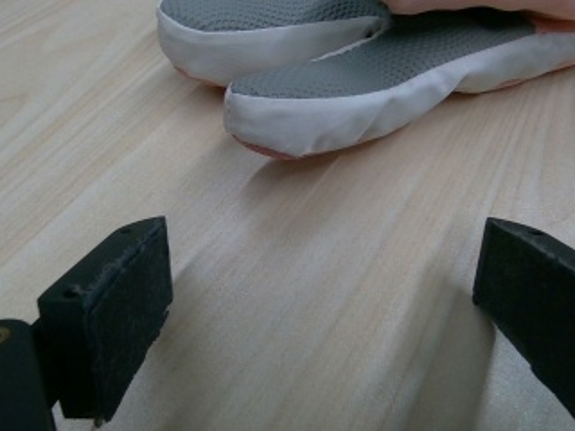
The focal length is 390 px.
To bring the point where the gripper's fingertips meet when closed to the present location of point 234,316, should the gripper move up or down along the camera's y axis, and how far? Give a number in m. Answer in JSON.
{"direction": "down", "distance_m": 0.019}

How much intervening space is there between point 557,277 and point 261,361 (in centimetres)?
6.7

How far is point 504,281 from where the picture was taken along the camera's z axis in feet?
0.271

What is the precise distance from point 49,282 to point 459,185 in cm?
12.3

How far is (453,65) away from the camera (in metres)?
0.119

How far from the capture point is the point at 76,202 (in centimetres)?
11.9

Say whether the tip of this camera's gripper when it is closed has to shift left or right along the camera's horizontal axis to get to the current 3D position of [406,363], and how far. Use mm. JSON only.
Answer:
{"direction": "right", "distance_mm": 20}

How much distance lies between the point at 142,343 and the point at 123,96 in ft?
0.319

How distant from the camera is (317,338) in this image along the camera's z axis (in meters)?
0.100

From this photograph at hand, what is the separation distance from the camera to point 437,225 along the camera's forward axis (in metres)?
0.115

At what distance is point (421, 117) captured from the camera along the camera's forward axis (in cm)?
13.4

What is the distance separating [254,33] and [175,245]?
0.218ft

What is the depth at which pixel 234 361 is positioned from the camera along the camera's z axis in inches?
3.84

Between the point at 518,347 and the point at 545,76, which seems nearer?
the point at 518,347

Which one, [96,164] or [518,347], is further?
[96,164]

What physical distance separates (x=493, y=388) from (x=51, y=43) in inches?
7.41

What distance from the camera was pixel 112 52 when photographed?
149mm

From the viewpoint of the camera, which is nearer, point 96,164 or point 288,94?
point 288,94

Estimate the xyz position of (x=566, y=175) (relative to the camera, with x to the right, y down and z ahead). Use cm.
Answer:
(8.9, -1.3, 12.3)

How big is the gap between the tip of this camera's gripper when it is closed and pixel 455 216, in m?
0.041

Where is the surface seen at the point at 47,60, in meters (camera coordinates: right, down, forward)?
(-0.091, -0.059, 0.147)

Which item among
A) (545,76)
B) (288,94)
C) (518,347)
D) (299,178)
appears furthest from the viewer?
(545,76)

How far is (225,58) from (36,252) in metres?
0.080

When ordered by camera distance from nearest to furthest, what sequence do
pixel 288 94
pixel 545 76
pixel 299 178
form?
pixel 288 94, pixel 299 178, pixel 545 76

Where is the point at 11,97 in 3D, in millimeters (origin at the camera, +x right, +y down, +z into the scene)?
(-98, -42, 138)

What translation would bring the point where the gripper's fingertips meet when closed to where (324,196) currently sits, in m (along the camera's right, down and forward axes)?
(0.001, -0.013, 0.006)

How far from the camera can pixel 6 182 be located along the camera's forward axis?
4.80 inches
